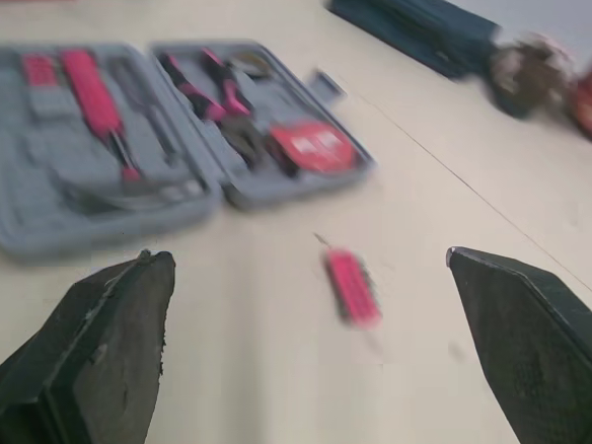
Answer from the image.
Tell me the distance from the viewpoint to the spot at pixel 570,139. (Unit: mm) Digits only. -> 527
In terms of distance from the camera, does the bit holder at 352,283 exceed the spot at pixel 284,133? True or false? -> False.
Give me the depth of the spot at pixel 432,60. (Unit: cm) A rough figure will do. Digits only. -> 56
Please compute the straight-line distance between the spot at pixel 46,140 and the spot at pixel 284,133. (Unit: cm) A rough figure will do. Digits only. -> 16
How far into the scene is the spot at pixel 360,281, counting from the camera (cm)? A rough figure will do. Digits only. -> 25
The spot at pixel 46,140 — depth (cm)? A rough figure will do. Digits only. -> 25
